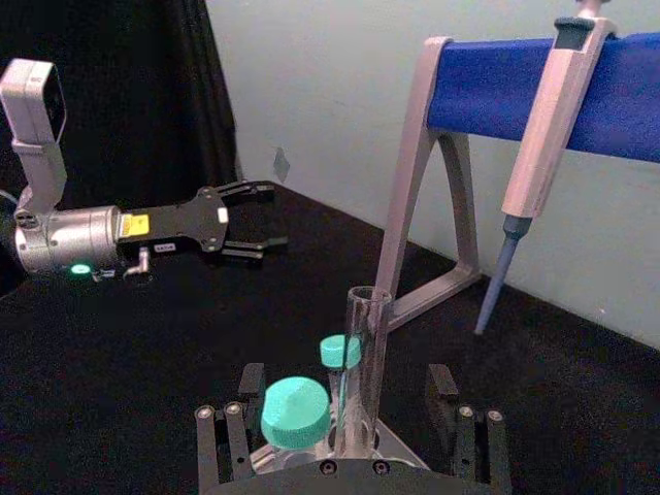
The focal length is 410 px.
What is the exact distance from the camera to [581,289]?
1.371ft

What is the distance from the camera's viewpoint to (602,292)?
1.315 ft

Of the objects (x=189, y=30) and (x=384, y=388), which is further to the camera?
(x=189, y=30)

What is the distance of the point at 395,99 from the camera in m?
0.539

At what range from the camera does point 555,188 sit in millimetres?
405

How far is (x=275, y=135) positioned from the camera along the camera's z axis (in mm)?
822

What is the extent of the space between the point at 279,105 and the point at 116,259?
505 millimetres

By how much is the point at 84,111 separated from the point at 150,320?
1.971ft

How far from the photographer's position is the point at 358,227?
2.150ft

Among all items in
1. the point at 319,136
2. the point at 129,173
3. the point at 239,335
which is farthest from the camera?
the point at 129,173

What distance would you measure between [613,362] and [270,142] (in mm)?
693

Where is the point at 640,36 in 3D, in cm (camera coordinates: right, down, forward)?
(17.8, -12.0, 23.0)

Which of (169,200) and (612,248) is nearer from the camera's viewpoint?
(612,248)

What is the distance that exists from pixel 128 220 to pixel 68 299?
0.733ft

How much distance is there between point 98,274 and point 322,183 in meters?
0.443

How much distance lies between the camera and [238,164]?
1.010 meters

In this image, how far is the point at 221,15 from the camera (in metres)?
0.822

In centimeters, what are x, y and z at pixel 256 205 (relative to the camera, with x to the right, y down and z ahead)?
(-13.6, -8.0, 77.2)

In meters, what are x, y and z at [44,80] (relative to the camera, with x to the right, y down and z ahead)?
(-0.179, -0.105, 0.254)

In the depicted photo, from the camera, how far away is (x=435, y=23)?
0.450 metres

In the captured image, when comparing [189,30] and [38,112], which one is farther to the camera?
[189,30]

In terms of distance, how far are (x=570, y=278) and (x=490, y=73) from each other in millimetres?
244

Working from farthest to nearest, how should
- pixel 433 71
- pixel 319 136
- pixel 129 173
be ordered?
pixel 129 173
pixel 319 136
pixel 433 71
